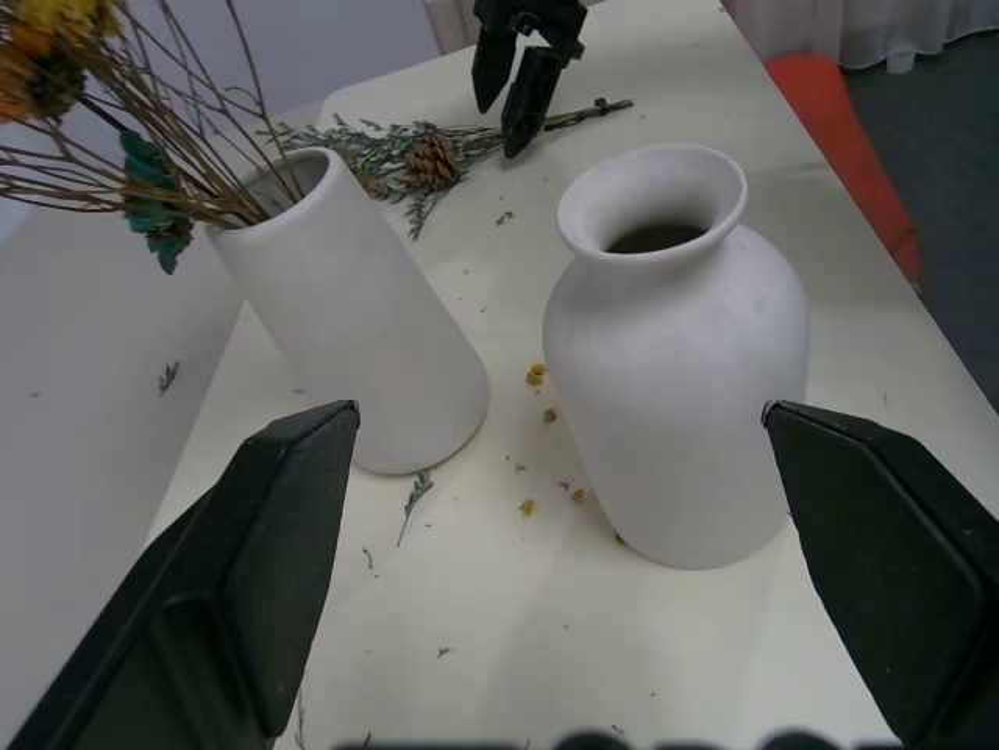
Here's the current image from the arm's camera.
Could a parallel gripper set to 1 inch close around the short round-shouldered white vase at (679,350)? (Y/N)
N
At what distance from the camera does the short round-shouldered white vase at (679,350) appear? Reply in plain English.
Looking through the camera, the short round-shouldered white vase at (679,350) is about 5.9 inches away.
